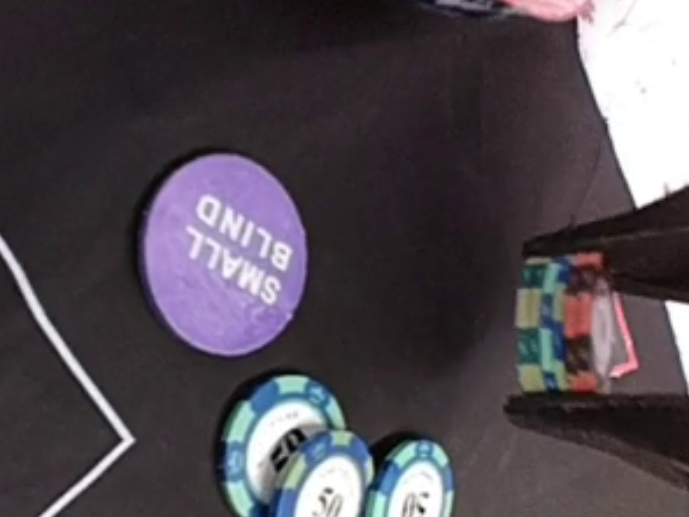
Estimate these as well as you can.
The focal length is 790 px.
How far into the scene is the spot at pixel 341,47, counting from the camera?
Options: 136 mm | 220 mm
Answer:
220 mm
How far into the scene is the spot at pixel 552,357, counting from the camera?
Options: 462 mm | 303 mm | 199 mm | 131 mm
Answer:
199 mm
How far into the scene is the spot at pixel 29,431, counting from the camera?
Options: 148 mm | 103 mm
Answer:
148 mm
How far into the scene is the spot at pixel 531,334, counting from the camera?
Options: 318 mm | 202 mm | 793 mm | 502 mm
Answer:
202 mm
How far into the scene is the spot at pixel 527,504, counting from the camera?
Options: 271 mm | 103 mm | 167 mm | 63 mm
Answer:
271 mm
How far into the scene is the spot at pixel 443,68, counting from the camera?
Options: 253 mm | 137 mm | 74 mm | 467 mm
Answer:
253 mm
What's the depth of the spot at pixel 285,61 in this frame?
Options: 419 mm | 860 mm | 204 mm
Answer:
204 mm
